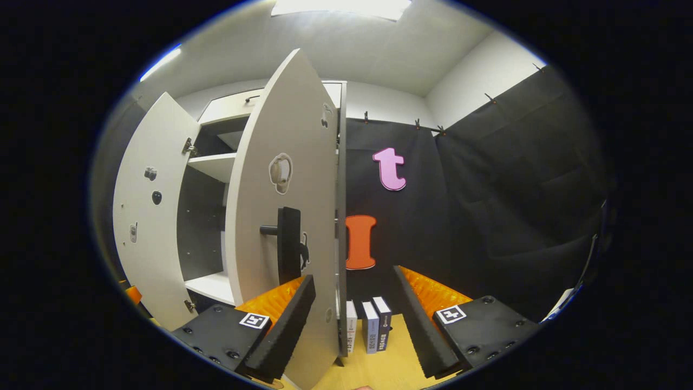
> How much greater is the camera distance to the spot at (457,94) than to the spot at (340,231), in cm? Use a full sentence.
The front-to-back separation from the spot at (340,231) back to the spot at (457,94) is 93.1 centimeters.
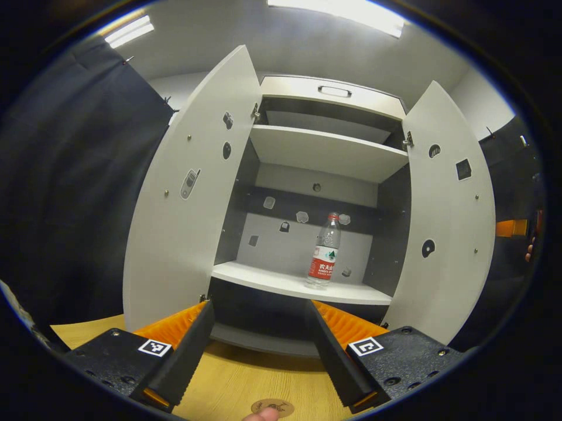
> How much greater is the camera distance to the spot at (238,159) than to the spot at (314,331), in cm? Use a full sentence.
The front-to-back separation from the spot at (314,331) back to the spot at (238,159) is 32.1 centimeters.
